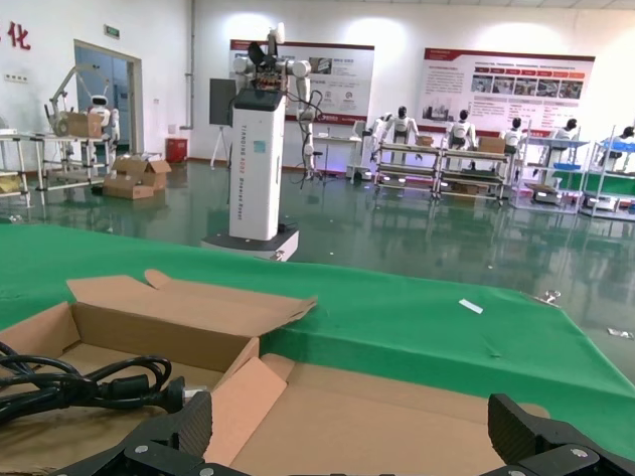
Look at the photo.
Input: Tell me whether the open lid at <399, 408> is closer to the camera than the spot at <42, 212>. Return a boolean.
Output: True
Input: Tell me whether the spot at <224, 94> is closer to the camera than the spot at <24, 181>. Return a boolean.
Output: False
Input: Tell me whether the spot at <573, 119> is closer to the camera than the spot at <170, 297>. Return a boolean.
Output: False
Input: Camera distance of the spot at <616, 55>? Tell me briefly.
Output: 5.55 m.
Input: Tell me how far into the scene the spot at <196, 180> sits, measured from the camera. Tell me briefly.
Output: Maybe 5.84 m.
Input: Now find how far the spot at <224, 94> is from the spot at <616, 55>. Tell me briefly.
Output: 5.90 m
